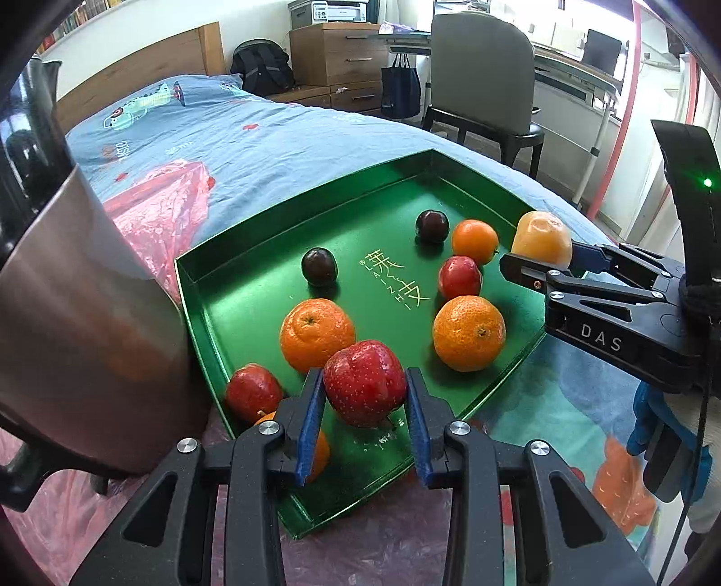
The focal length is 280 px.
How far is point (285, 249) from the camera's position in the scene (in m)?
0.230

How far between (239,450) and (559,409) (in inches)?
7.25

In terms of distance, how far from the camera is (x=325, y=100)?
124.1cm

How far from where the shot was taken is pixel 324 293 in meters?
0.202

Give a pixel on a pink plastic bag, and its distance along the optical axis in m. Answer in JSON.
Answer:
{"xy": [171, 198], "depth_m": 0.300}

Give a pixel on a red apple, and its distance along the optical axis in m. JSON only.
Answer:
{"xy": [365, 396], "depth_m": 0.096}

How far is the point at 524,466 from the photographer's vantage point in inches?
2.41

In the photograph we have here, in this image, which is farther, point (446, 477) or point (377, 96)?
point (377, 96)

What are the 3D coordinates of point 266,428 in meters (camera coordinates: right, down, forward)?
(-0.030, 0.039, 0.078)

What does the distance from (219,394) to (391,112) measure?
1.636 meters

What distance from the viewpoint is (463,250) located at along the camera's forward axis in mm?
197

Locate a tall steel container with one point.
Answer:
[90,315]

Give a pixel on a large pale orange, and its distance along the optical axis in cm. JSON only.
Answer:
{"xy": [540, 237], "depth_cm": 14.1}

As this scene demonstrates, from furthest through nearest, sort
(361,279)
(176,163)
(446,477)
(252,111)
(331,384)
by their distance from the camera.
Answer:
(252,111) > (176,163) > (361,279) > (331,384) > (446,477)

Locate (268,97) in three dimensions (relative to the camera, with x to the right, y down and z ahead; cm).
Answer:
(-49.7, -110.1, 110.3)

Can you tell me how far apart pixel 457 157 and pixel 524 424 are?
33.7 cm

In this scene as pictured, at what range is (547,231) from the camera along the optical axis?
13.9 centimetres

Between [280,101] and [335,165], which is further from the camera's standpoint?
[280,101]

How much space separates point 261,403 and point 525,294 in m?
0.204

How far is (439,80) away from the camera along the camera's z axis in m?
0.756

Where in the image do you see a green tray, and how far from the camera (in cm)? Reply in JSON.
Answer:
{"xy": [253, 270], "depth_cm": 21.9}

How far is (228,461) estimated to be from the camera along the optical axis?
66 mm
